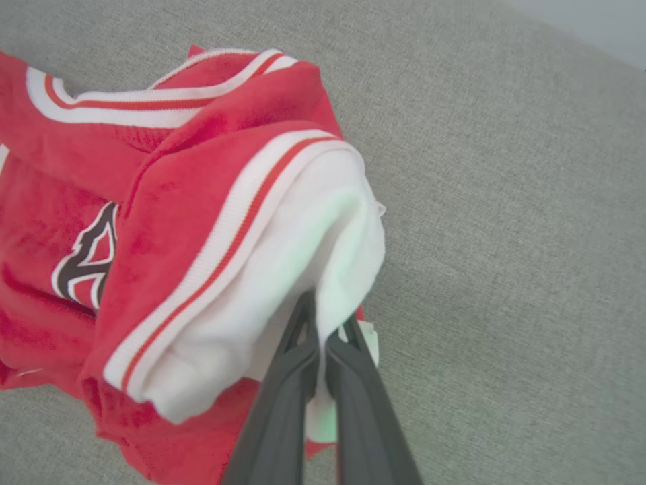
How far from pixel (x=618, y=185) is pixel (x=410, y=65) (mm)? A rough figure will do. Answer: 155
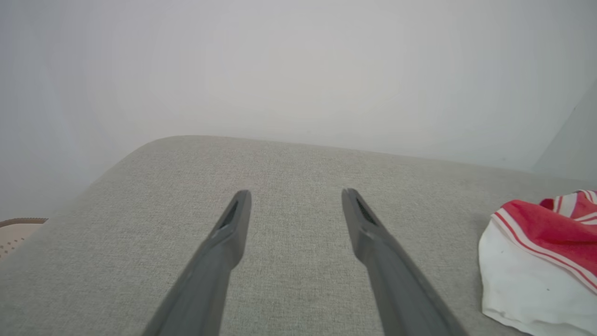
How far from pixel (x=214, y=153) is pixel (x=260, y=81) (mm)? A rough figure will do. Answer: 245
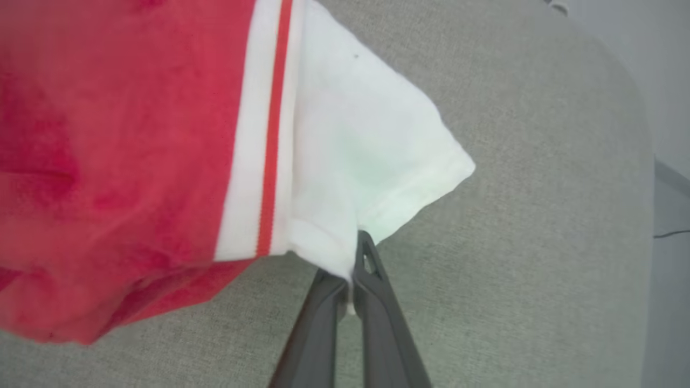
How far from pixel (x=509, y=344) is pixel (x=468, y=260) (mm)? A rough figure will do. Answer: 54
